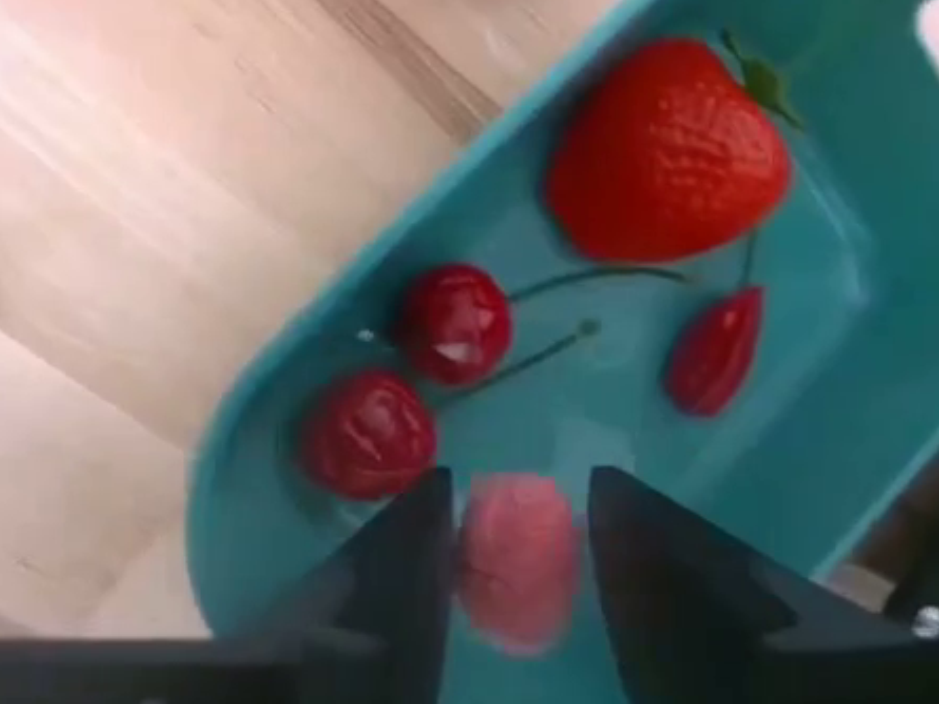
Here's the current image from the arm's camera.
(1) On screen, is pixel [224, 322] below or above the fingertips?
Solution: above
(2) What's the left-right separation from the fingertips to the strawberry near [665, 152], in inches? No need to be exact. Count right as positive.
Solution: +1
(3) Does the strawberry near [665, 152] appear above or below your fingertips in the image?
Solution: above
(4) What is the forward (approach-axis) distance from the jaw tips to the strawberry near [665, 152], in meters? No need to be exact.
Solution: 0.03
